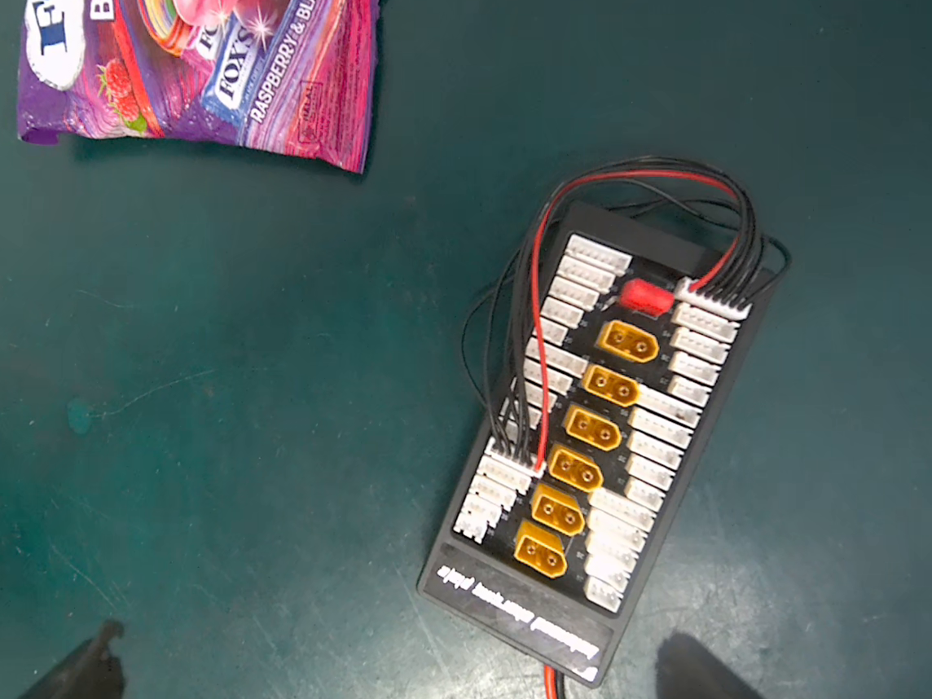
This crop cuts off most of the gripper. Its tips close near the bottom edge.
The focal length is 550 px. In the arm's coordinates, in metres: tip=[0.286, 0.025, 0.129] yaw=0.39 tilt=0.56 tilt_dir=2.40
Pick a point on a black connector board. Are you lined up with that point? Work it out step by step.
Black connector board: at (533, 557)
Spot straight below the gripper: (455, 521)
Error right in the picture: about 0.026 m
Error up in the picture: about -0.008 m
Picture right, in the arm's axes = (cos(yaw), sin(yaw)) = (cos(0.39), sin(0.39)) = (0.925, 0.380)
Picture up, in the arm's axes = (-sin(yaw), cos(yaw)) = (-0.380, 0.925)
Move = error right * picture right + error up * picture up = 0.026 * (0.925, 0.380) + (-0.008) * (-0.380, 0.925) = (0.027, 0.002) m
Goal = tip + move = (0.286, 0.025) + (0.027, 0.002) = (0.313, 0.027) m
Length of the move = sqrt(0.027^2 + 0.002^2) = 0.027 m
Lined up (within 0.02 m)? 0.027 >= 0.02, so no
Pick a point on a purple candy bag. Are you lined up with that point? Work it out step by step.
Purple candy bag: at (201, 0)
Spot straight below the gripper: (455, 521)
Error right in the picture: about -0.089 m
Error up in the picture: about 0.176 m
Picture right, in the arm's axes = (cos(yaw), sin(yaw)) = (cos(0.39), sin(0.39)) = (0.925, 0.380)
Picture up, in the arm's axes = (-sin(yaw), cos(yaw)) = (-0.380, 0.925)
Move = error right * picture right + error up * picture up = -0.089 * (0.925, 0.380) + 0.176 * (-0.380, 0.925) = (-0.149, 0.129) m
Goal = tip + move = (0.286, 0.025) + (-0.149, 0.129) = (0.137, 0.154) m
Length of the move = sqrt((-0.149)^2 + 0.129^2) = 0.197 m
Lined up (within 0.02 m)? 0.197 >= 0.02, so no
